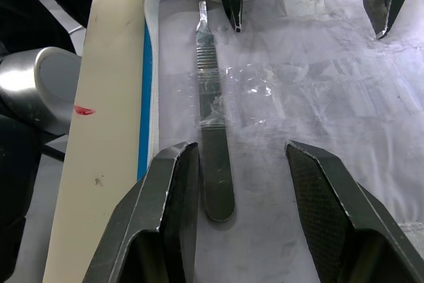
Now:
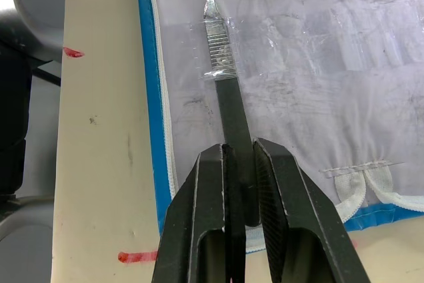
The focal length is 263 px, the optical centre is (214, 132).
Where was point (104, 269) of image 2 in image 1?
out of view
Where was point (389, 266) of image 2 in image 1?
out of view
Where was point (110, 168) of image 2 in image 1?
hidden
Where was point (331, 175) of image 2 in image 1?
hidden
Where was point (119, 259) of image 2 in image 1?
out of view
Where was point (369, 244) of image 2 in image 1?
out of view
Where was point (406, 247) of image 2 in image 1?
out of view
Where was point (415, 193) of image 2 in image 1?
out of view
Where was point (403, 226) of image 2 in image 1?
out of view
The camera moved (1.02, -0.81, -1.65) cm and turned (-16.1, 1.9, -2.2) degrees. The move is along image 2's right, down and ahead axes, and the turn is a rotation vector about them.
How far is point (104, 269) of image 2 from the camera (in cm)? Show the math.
Match in image 1: out of view, so can't triangulate
Estimated depth ≈ 11.0 cm
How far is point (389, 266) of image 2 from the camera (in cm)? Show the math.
Match in image 1: out of view, so can't triangulate
Estimated depth ≈ 11.4 cm
